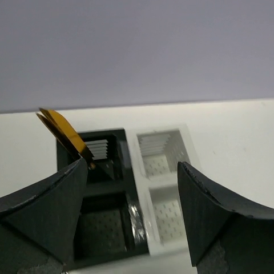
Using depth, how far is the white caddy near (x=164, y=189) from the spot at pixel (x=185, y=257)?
16.0 cm
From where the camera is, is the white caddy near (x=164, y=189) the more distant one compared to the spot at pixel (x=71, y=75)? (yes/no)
no
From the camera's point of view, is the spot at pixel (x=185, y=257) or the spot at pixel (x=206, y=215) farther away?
the spot at pixel (x=185, y=257)
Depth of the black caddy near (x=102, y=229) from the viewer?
38.5 cm
